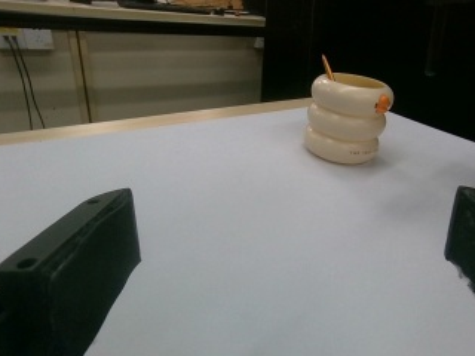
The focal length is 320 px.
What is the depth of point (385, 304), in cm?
22.3
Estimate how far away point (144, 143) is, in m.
0.406
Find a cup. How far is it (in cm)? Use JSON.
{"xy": [352, 100], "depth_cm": 36.9}
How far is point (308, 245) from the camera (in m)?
0.269
